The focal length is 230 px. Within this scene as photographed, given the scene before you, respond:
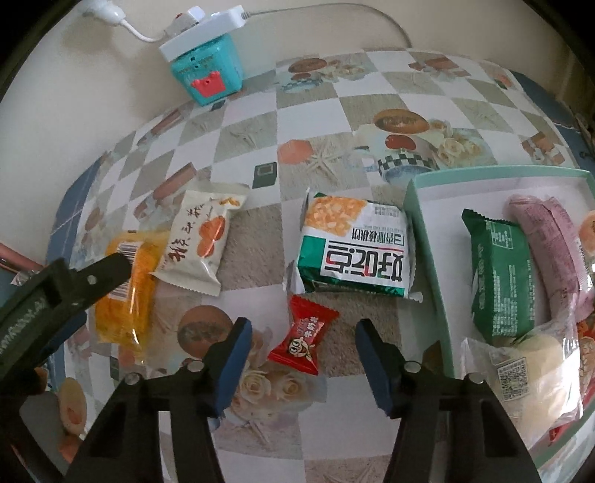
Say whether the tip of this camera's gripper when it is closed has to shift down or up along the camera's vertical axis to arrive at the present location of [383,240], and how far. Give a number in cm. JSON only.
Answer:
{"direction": "up", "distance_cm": 4.7}

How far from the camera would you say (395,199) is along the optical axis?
0.14m

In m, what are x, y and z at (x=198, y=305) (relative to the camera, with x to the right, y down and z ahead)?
(-0.075, 0.032, 0.153)

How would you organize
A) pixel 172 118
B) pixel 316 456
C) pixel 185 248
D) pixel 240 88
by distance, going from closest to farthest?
pixel 316 456
pixel 185 248
pixel 240 88
pixel 172 118

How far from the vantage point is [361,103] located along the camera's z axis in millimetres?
179

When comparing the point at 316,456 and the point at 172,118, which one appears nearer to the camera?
the point at 316,456

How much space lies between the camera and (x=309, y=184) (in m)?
0.16

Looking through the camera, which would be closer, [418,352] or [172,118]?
[418,352]

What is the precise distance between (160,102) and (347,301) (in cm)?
42.3

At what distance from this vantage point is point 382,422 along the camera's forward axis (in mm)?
105

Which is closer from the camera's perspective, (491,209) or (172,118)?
(491,209)

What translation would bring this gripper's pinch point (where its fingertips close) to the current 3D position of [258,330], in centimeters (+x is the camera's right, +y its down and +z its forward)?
(-2.8, 0.7, 0.9)

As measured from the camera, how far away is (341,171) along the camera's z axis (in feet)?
0.52

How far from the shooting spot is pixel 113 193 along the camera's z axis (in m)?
0.24

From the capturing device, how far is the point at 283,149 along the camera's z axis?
178 millimetres

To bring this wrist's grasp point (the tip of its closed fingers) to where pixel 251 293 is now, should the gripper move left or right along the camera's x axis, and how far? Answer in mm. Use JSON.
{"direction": "left", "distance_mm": 34}

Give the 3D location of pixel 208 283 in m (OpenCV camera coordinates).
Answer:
(-0.063, 0.015, 0.147)

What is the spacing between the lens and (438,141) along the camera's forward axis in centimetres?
15.0

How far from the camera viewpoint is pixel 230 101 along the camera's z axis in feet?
0.75

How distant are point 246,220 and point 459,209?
154mm

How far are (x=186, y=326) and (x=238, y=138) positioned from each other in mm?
177

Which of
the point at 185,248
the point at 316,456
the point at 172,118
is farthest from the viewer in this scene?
the point at 172,118

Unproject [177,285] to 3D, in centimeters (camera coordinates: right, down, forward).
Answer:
(-9.0, 1.7, 14.7)

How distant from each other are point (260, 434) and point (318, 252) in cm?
12.3

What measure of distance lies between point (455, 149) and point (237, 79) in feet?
0.89

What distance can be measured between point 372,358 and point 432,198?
4.38 inches

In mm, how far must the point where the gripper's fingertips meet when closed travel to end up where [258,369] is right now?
42
